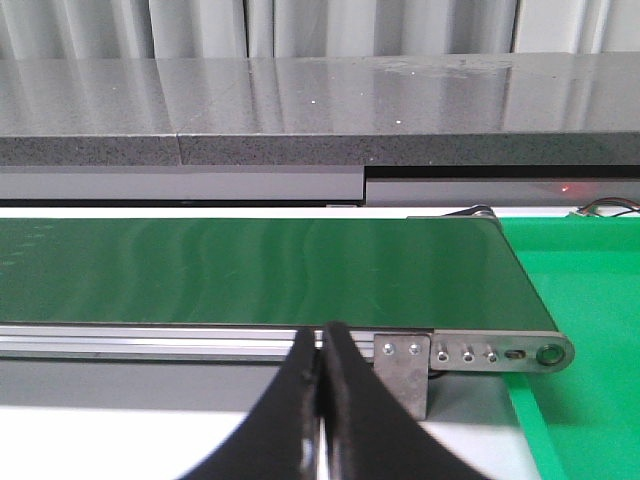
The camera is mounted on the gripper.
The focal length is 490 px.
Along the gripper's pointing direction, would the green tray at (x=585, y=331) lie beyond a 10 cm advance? Yes.
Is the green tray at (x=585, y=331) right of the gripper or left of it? Right, judging by the image.
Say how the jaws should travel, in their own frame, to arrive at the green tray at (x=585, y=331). Move the gripper 20.5 cm to the right, 14.1 cm down and 23.9 cm forward.
